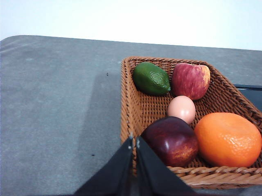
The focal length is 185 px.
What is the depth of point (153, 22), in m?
0.677
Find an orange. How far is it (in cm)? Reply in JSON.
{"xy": [228, 139], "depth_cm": 21.0}
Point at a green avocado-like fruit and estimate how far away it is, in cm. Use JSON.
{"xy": [151, 78], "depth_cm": 34.9}
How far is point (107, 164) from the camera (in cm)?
8.9
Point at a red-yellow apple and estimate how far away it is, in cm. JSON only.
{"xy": [190, 81], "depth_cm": 33.4}
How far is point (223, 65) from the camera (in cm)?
59.3
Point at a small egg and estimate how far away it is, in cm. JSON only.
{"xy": [181, 109], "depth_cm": 28.4}
